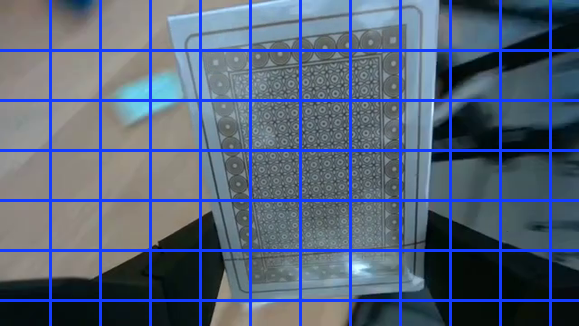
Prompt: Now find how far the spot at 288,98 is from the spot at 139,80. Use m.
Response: 0.280

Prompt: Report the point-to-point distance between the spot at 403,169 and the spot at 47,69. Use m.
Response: 0.319

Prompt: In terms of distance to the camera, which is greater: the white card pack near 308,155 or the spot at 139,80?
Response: spot at 139,80

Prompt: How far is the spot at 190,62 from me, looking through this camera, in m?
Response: 0.077

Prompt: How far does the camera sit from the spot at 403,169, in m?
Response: 0.084

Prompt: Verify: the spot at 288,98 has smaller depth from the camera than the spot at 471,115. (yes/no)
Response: yes

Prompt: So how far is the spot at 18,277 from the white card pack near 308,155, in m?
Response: 0.289

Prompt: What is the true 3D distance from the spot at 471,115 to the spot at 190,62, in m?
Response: 0.718

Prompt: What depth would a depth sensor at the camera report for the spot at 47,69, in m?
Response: 0.260

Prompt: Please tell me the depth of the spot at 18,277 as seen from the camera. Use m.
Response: 0.237

